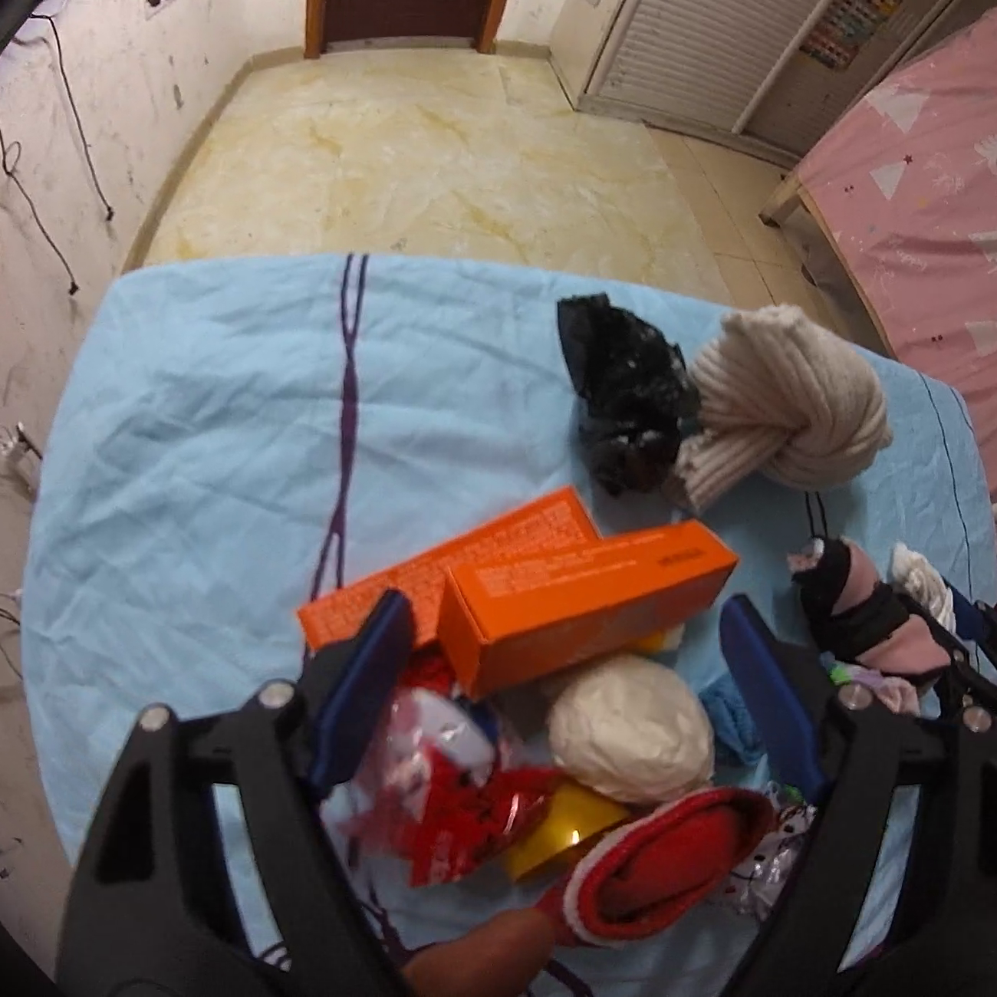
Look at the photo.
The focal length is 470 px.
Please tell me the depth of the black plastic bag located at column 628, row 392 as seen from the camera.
The camera sees the black plastic bag located at column 628, row 392 at a depth of 14.2 centimeters.
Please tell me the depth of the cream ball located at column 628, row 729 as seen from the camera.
The camera sees the cream ball located at column 628, row 729 at a depth of 10.4 centimeters.
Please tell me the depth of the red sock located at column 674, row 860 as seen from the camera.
The camera sees the red sock located at column 674, row 860 at a depth of 8.3 centimeters.
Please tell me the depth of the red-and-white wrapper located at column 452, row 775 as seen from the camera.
The camera sees the red-and-white wrapper located at column 452, row 775 at a depth of 8.8 centimeters.
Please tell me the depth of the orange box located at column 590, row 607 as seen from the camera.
The camera sees the orange box located at column 590, row 607 at a depth of 10.8 centimeters.
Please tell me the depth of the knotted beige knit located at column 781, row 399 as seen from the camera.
The camera sees the knotted beige knit located at column 781, row 399 at a depth of 14.5 centimeters.
